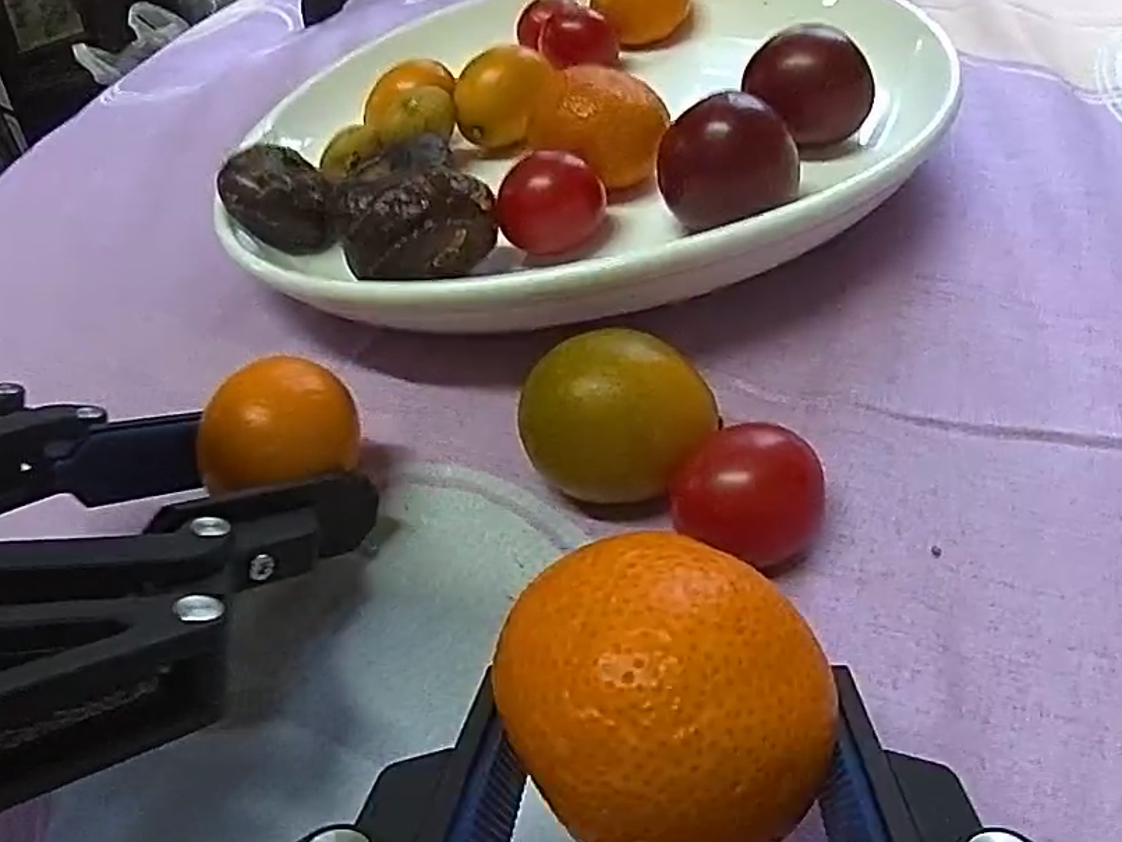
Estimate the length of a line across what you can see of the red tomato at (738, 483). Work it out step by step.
Real span ≈ 2.9 cm
Opposite edges: (686, 459), (821, 521)
Span in pixels = √((821 − 686)² + (521 − 459)²) = 149 px
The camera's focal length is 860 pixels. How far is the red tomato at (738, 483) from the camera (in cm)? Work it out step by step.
Distance = focal length × real span ÷ span in pixels = 860 × 2.9 ÷ 149 = 16.7 cm
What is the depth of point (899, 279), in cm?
22.5
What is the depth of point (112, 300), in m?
0.282
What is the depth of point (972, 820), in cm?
8.4
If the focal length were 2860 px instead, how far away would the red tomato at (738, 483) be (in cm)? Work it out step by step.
Distance = focal length × real span ÷ span in pixels = 2860 × 2.9 ÷ 149 = 55.7 cm
